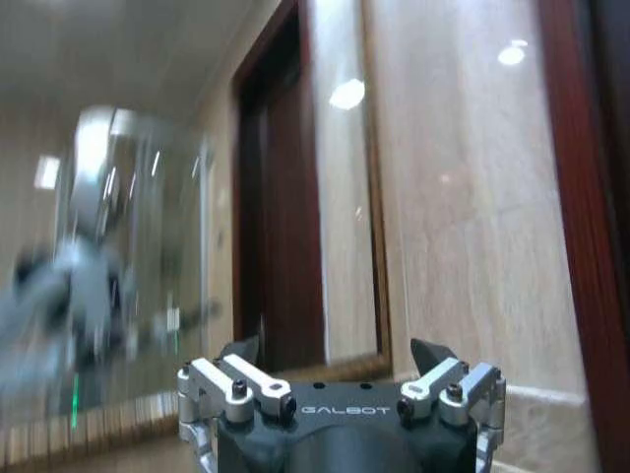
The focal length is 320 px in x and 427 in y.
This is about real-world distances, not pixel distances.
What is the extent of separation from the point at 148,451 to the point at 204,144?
2135 mm

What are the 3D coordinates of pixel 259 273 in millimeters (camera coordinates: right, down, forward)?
(-333, 138, 1739)

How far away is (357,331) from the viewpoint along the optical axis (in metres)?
1.03

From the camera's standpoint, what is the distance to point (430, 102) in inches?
34.44

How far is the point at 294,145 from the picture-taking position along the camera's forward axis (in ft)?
5.06

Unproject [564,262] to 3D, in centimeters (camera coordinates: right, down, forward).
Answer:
(46.6, 3.3, 60.8)

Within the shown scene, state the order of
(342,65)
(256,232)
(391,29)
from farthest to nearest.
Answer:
(256,232)
(342,65)
(391,29)

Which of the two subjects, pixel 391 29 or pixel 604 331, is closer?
pixel 604 331

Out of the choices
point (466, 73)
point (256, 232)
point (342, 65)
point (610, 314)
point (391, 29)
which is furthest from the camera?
point (256, 232)

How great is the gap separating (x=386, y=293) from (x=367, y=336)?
0.725ft

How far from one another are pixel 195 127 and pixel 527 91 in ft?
7.88

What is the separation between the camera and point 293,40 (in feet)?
5.12

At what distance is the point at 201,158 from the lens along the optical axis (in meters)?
2.35

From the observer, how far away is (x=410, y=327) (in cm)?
87.1

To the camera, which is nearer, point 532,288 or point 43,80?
point 532,288

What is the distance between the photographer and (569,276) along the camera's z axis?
0.60 m

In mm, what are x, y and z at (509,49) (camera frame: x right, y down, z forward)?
(426, -321, 720)

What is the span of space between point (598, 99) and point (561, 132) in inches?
2.87

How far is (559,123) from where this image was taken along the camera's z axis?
1.999ft

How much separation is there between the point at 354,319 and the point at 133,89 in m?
2.23

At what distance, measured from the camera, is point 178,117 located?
256.1 cm

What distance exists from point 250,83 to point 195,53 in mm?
698

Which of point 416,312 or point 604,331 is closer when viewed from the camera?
point 604,331
